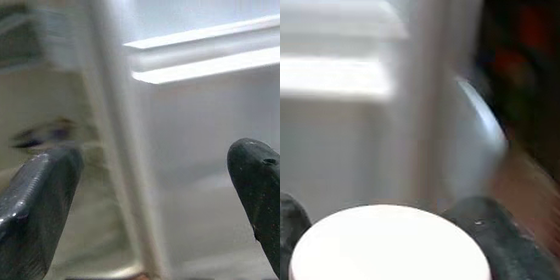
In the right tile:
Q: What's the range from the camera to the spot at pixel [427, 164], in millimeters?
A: It's 423 mm away.
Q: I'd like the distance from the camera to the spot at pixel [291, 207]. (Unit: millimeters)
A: Around 84 mm.
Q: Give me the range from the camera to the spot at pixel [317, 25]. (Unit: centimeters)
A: Roughly 35.1 cm from the viewpoint.
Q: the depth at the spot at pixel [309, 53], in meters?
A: Around 0.358 m.
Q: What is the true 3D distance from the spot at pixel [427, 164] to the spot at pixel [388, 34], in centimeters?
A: approx 12.1 cm
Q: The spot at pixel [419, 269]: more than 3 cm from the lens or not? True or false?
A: true
